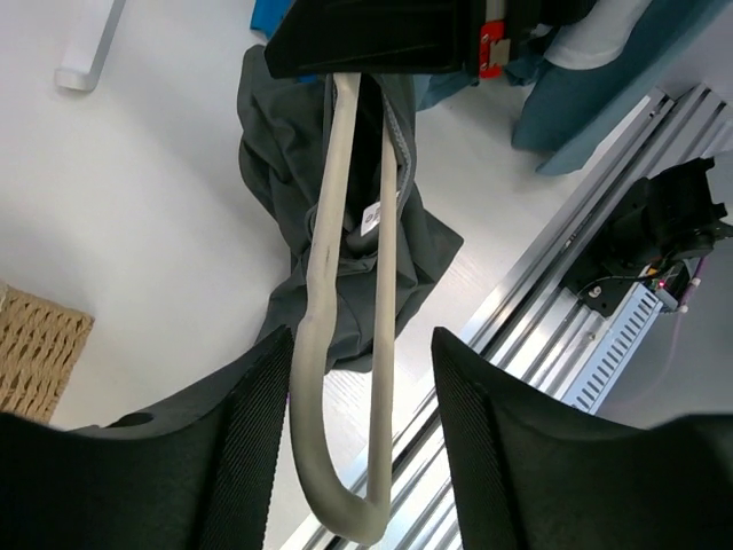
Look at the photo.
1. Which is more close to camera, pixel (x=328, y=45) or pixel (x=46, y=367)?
pixel (x=328, y=45)
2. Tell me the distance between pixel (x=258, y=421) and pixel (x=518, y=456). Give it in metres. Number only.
0.055
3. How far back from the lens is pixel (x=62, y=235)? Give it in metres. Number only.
0.440
